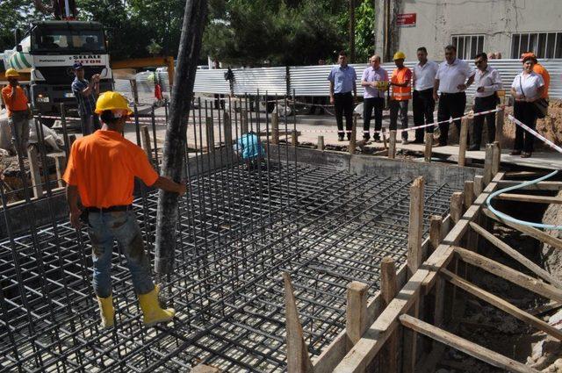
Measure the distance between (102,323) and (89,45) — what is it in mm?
10293

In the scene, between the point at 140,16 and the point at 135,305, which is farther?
the point at 140,16

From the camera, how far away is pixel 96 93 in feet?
33.8

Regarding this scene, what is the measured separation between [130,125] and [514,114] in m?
10.7

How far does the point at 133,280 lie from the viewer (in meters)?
3.26

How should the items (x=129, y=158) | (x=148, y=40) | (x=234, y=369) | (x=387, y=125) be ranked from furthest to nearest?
(x=148, y=40)
(x=387, y=125)
(x=234, y=369)
(x=129, y=158)

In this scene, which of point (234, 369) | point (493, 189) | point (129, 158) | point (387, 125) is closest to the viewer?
point (129, 158)

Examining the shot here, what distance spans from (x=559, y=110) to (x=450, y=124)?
1.56 metres

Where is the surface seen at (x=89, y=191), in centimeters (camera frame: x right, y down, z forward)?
(-119, 3, 299)

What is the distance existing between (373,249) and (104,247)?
3.01 meters

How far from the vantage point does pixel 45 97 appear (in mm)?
11461

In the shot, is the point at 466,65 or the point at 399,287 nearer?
the point at 399,287

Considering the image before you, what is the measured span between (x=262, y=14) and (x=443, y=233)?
13299 mm

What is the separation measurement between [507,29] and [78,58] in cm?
1012

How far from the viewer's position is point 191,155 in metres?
8.26

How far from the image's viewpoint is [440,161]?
7047 millimetres

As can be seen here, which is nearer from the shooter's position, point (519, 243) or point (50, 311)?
point (50, 311)

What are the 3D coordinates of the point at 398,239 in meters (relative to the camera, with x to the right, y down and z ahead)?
(1.29, 0.58, 5.31)

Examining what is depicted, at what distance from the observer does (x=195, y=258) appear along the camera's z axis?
4.36 m

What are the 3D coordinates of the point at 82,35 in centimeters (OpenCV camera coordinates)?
(-492, -375, 1199)

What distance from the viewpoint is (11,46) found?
31.5 m

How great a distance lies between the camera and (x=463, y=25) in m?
11.1

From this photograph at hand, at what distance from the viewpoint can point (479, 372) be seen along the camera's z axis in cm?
458
